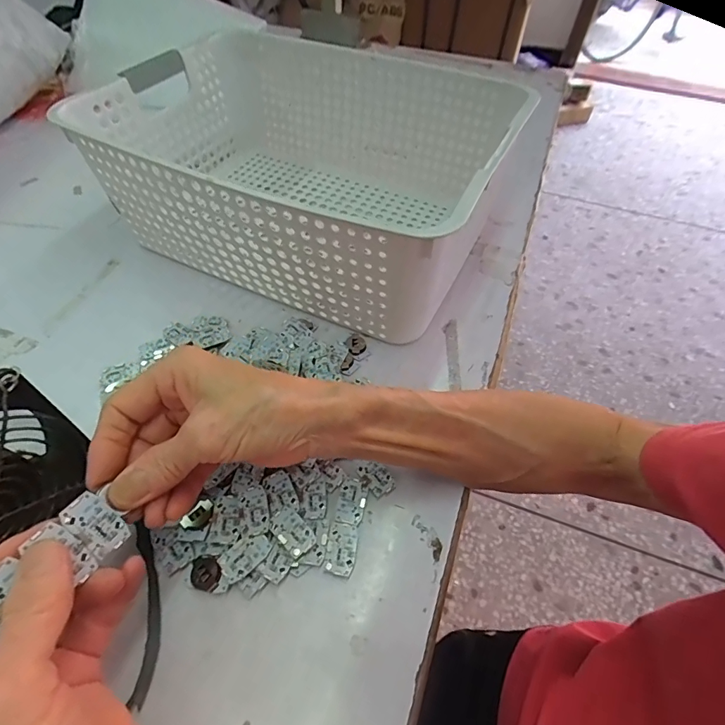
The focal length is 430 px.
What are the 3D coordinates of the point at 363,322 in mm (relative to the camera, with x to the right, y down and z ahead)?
(1, -33, 353)

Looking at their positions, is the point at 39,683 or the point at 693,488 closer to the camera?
the point at 39,683

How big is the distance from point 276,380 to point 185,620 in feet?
0.476

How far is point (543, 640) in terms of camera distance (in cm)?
38.1

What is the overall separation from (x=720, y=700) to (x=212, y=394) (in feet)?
0.923

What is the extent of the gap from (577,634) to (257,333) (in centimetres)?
37.3

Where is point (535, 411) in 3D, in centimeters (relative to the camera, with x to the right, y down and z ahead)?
(11.3, 3.2, 28.0)

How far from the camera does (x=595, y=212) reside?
200.4 centimetres

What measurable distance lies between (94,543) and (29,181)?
51.5 centimetres

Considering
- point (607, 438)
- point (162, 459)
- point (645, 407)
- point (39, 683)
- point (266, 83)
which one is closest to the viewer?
point (39, 683)

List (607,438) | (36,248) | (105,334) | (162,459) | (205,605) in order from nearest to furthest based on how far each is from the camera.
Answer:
(162,459)
(205,605)
(607,438)
(105,334)
(36,248)

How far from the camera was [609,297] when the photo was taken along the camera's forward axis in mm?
1593

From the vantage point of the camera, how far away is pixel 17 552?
0.589 ft

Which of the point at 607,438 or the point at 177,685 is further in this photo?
the point at 607,438

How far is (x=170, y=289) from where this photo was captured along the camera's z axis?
0.410 meters

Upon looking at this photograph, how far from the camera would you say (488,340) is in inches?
14.68

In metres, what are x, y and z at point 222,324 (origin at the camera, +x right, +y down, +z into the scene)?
(-0.120, -0.033, 0.369)

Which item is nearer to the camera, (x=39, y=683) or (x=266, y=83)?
(x=39, y=683)

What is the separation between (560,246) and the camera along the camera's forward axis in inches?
71.28

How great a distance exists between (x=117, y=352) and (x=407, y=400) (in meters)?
0.256

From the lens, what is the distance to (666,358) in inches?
55.40

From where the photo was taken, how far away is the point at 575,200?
2.075 metres

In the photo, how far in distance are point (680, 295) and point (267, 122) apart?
167.7 cm
